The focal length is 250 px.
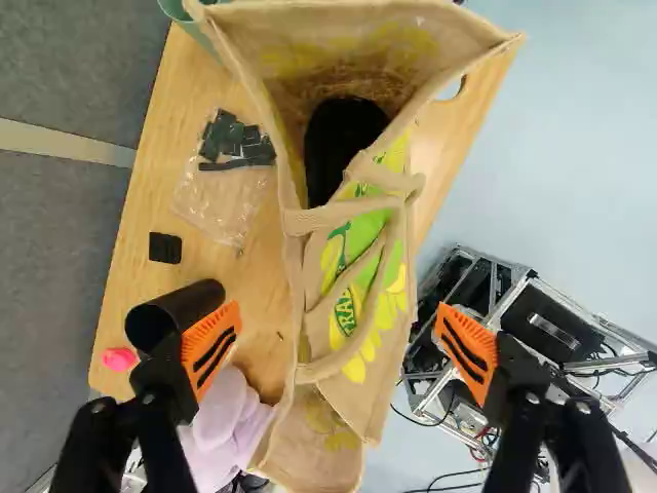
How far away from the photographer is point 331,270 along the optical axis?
0.274 meters

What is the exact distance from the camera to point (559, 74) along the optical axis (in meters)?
0.983

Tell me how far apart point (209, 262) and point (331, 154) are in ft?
1.083

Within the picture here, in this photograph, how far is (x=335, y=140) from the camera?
0.401 m

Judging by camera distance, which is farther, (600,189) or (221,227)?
(600,189)

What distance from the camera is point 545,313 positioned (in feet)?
2.292

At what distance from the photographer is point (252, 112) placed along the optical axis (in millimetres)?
457

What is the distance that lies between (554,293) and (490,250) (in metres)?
0.494

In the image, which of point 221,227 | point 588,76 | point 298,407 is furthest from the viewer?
point 588,76

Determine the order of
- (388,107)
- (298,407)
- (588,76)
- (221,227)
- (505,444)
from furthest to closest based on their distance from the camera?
(588,76), (221,227), (388,107), (298,407), (505,444)

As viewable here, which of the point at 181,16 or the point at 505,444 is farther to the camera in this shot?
the point at 181,16

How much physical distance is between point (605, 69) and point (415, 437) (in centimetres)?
196.7

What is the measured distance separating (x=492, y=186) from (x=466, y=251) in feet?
1.095

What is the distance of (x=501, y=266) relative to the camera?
29.63 inches

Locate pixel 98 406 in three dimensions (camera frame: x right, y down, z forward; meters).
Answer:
(-0.100, 0.063, 0.100)

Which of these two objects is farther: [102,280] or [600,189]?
[600,189]

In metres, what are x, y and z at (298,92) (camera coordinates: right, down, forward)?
(-0.048, -0.207, 0.310)

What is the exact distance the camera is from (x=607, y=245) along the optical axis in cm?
111.8

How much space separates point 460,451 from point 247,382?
1476 mm

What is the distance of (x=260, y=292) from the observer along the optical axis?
1.698ft

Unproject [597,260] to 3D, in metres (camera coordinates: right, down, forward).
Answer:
(1.237, 0.018, 1.133)

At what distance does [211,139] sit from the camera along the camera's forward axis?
0.467 metres

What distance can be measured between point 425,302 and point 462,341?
3.344ft
